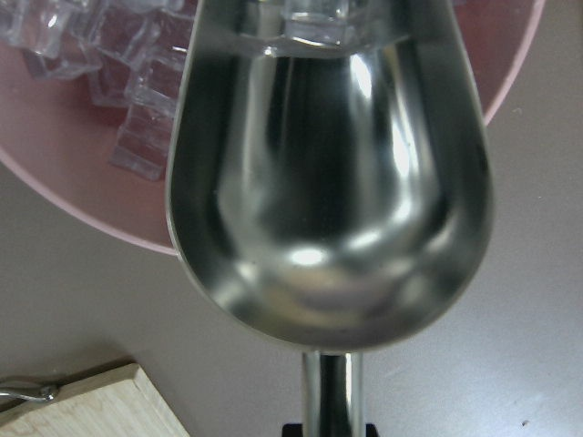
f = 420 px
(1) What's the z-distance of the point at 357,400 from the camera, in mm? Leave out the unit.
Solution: 114
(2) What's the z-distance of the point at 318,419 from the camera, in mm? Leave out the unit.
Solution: 106
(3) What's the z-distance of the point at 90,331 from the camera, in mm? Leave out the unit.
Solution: 287
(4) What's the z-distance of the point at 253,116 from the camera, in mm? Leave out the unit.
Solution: 144
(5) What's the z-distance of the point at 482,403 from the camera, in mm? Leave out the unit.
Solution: 361
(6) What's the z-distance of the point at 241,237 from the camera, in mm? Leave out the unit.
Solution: 136
